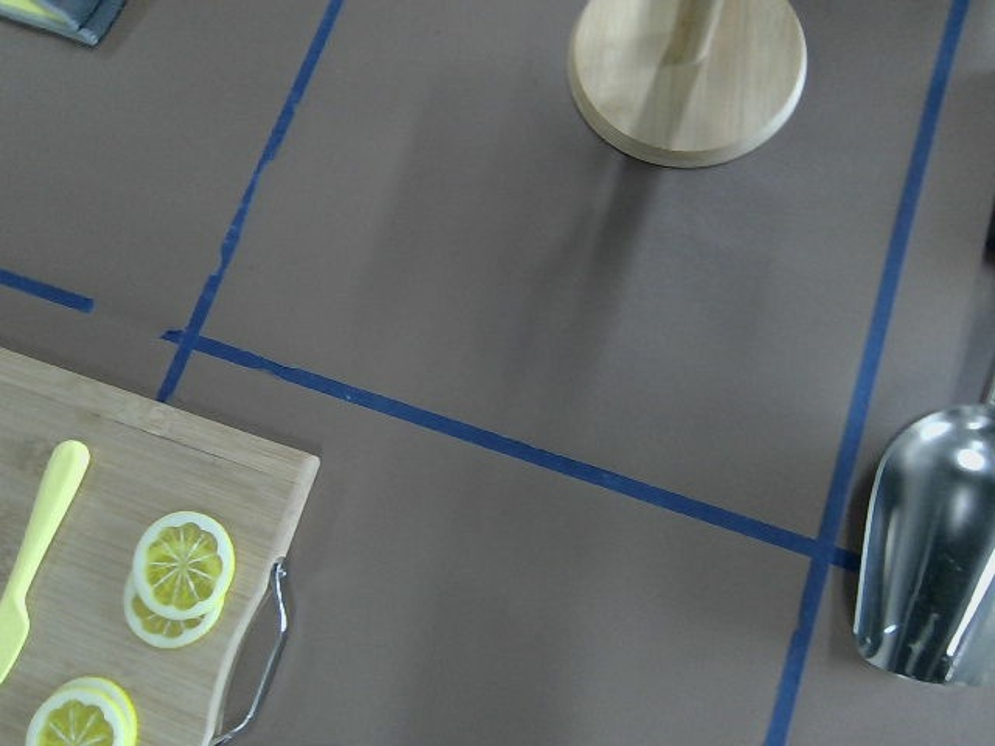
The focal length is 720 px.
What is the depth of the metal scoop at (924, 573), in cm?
36.7
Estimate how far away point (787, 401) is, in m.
0.419
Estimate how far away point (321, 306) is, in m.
0.456
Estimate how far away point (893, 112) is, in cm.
45.2
